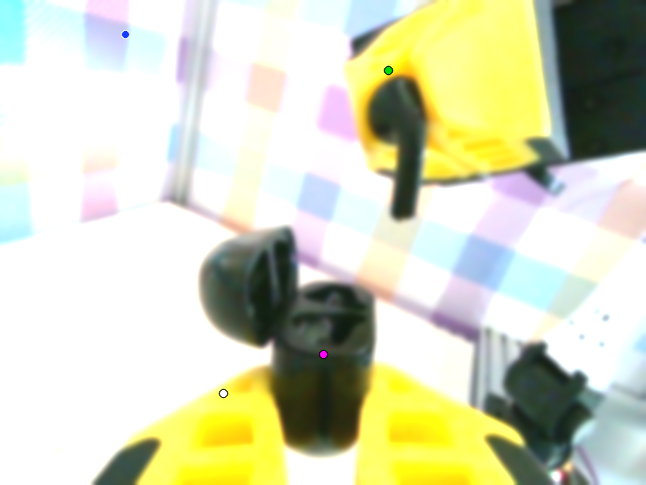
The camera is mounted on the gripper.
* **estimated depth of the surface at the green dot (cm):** 9.2
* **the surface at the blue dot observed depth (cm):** 67.8
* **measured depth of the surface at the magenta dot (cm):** 7.1
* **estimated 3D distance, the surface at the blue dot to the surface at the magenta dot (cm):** 79.0
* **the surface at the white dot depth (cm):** 7.6
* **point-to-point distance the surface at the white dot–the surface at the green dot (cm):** 7.9
